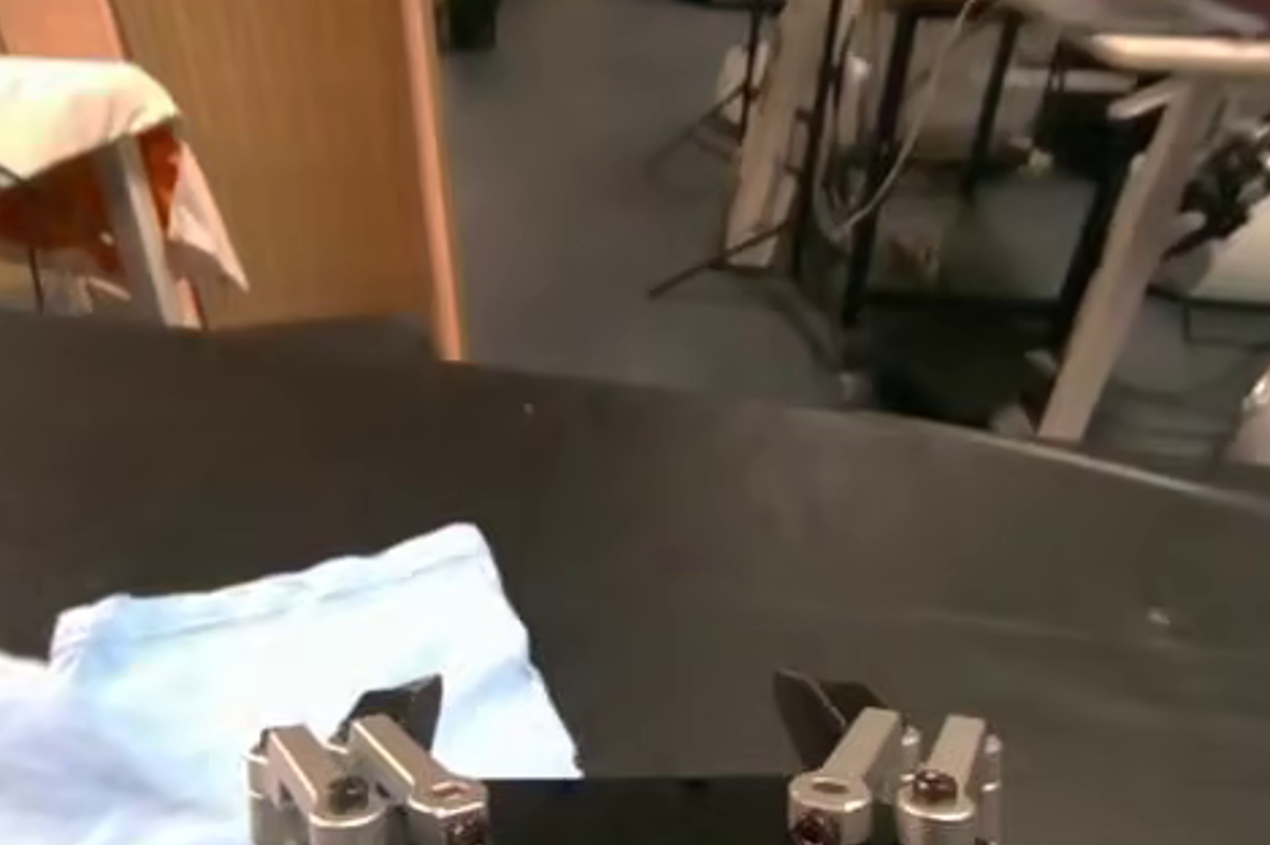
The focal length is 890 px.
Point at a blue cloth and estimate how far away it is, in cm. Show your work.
Location: (223, 664)
Edge pixels: (127, 731), (527, 648)
Size in pixels = sqrt((527 - 127)**2 + (731 - 648)**2) = 409 px
Actual size ~ 13.7 cm
Depth = focal length * actual size / size in pixels = 890 * 13.7 / 409 = 29.8 cm
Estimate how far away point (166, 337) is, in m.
0.514
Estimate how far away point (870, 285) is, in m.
2.242
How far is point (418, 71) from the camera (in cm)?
140.0
